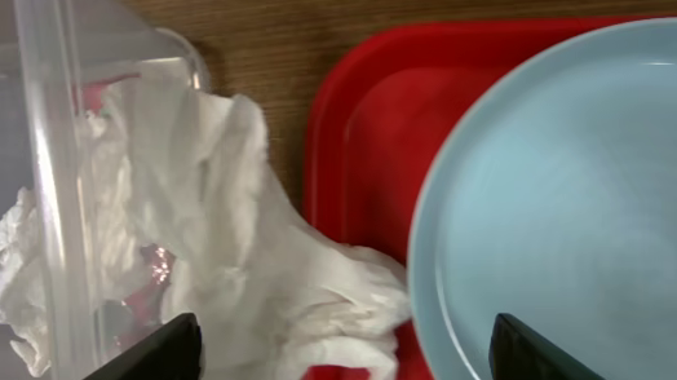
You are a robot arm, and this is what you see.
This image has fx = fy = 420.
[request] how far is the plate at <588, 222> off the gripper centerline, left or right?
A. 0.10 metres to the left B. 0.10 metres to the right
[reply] B
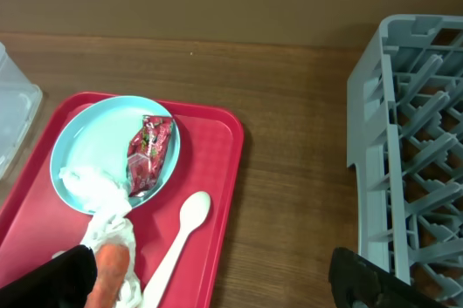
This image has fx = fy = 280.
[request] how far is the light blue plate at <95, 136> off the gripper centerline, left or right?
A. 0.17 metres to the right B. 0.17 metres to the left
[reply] B
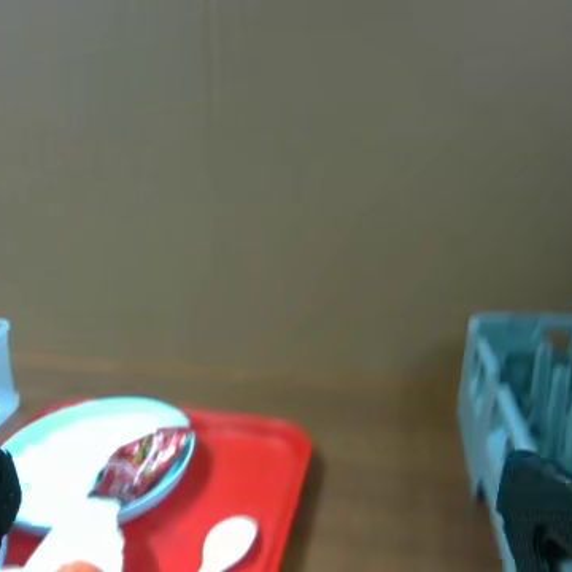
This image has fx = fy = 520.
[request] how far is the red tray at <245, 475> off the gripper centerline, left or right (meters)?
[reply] 0.01 metres to the left
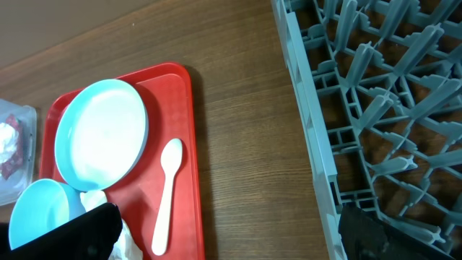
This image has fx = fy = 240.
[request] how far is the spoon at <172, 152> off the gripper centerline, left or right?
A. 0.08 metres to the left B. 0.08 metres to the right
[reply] A
